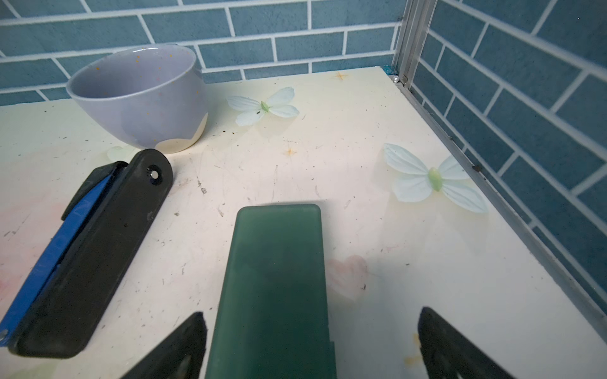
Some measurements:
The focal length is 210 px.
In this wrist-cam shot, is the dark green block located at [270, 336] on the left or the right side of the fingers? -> left
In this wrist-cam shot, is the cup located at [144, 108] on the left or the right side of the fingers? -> left
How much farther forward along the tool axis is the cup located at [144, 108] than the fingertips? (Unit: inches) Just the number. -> 5.8
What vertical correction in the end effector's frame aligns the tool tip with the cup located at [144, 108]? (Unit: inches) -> 2.7 up
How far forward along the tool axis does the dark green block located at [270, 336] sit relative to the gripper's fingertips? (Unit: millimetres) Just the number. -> 14
